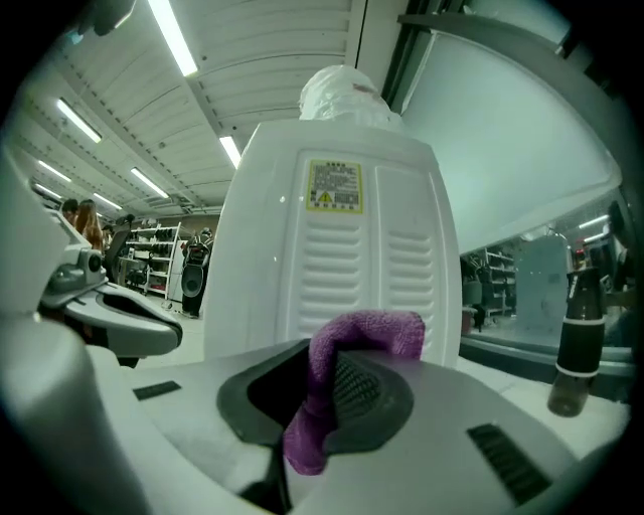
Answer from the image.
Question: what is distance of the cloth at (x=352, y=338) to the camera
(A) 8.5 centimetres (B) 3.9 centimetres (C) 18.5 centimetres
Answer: A

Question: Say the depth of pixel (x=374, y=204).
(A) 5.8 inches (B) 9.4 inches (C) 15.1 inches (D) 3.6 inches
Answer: A

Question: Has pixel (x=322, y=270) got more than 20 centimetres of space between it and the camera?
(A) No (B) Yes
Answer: A

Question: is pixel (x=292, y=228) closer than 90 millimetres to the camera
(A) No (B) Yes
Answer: A

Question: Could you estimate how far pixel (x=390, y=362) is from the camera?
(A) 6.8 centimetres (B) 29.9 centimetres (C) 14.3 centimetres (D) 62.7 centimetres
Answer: A

